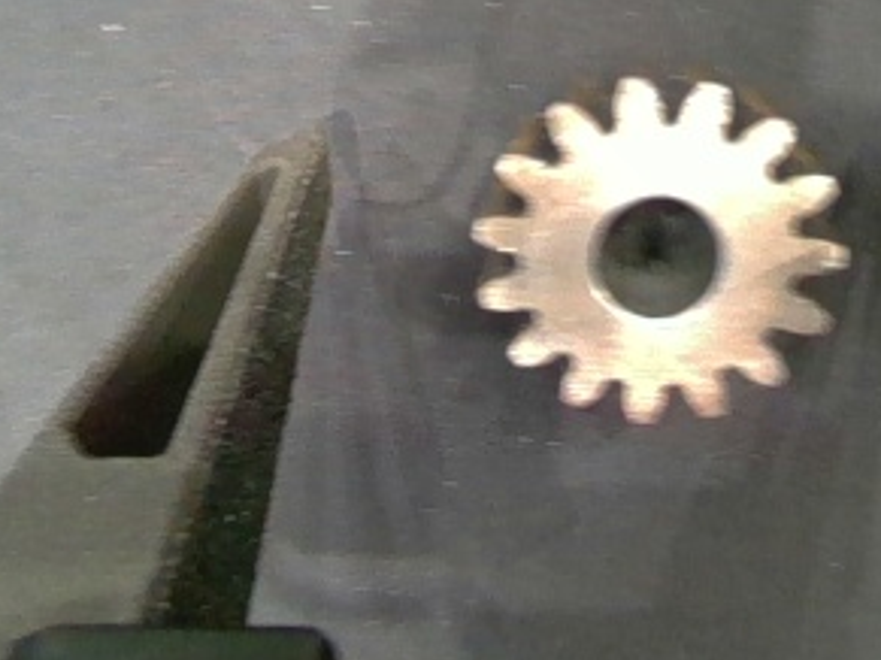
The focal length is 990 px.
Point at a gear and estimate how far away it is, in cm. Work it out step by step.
Position in the image: (664, 249)
Endpoints: (646, 84), (674, 385)
Apparent size = √((674 − 646)² + (385 − 84)²) = 302 px
Real size ≈ 3.6 cm
Distance from the camera = focal length × real size / apparent size = 990 × 3.6 / 302 = 11.8 cm
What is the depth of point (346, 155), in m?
0.140
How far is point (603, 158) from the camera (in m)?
0.113
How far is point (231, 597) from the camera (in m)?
0.080
